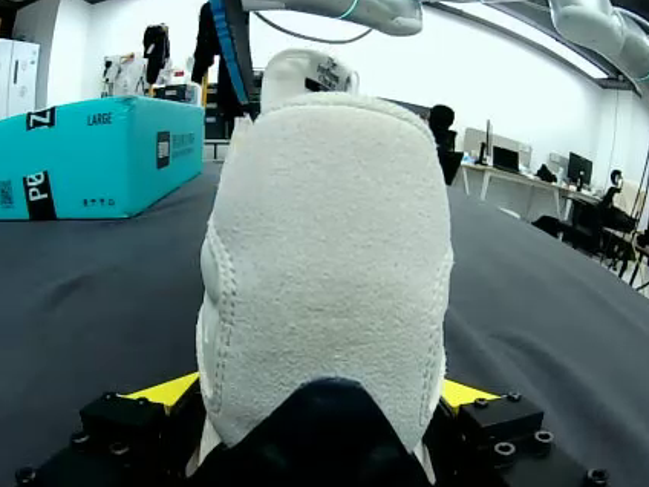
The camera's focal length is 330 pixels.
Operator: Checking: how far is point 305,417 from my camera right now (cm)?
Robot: 5.9 cm
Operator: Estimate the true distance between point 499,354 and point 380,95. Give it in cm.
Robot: 330.2 cm
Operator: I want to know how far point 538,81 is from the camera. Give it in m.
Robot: 3.021 m
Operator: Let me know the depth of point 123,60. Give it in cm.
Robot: 253.9 cm
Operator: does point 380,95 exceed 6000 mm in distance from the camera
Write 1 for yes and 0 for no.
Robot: 0
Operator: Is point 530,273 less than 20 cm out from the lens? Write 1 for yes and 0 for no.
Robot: 0
